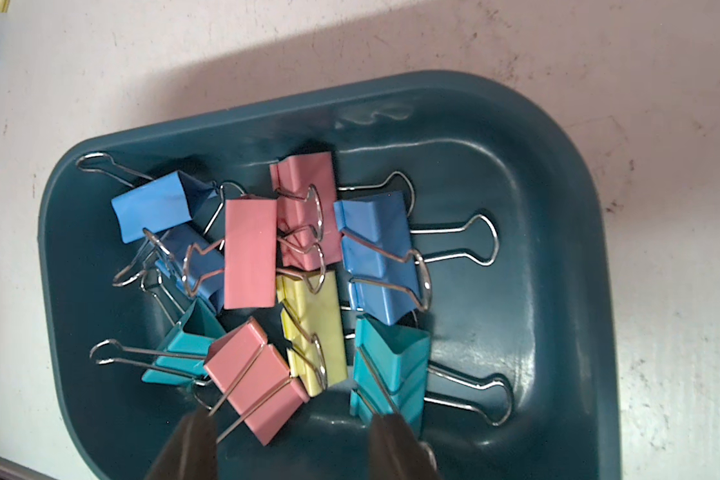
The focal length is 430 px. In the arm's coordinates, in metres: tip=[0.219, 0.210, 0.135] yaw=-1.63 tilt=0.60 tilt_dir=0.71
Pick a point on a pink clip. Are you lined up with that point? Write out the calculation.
Pink clip: at (301, 173)
Spot straight below the gripper: (411, 303)
Gap right in the image ≈ -0.052 m
Gap up in the image ≈ 0.054 m
Image right, in the arm's axes = (cos(yaw), sin(yaw)) = (cos(-1.63), sin(-1.63)) = (-0.059, -0.998)
Image up, in the arm's axes = (-sin(yaw), cos(yaw)) = (0.998, -0.059)
Move = gap right × image right + gap up × image up = -0.052 × (-0.059, -0.998) + 0.054 × (0.998, -0.059) = (0.057, 0.049) m
Target = tip + move = (0.219, 0.210) + (0.057, 0.049) = (0.276, 0.259) m
Length of the move = √(0.057² + 0.049²) = 0.075 m
Lined up (within 0.02 m)? 0.075 ≥ 0.02, so no
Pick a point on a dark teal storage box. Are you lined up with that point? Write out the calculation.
Dark teal storage box: at (521, 318)
Spot straight below the gripper: (411, 303)
Gap right in the image ≈ 0.044 m
Gap up in the image ≈ -0.004 m
Image right, in the arm's axes = (cos(yaw), sin(yaw)) = (cos(-1.63), sin(-1.63)) = (-0.059, -0.998)
Image up, in the arm's axes = (-sin(yaw), cos(yaw)) = (0.998, -0.059)
Move = gap right × image right + gap up × image up = 0.044 × (-0.059, -0.998) + (-0.004) × (0.998, -0.059) = (-0.007, -0.044) m
Target = tip + move = (0.219, 0.210) + (-0.007, -0.044) = (0.212, 0.166) m
Length of the move = √((-0.007)² + (-0.044)²) = 0.045 m
Lined up (within 0.02 m)? 0.045 ≥ 0.02, so no
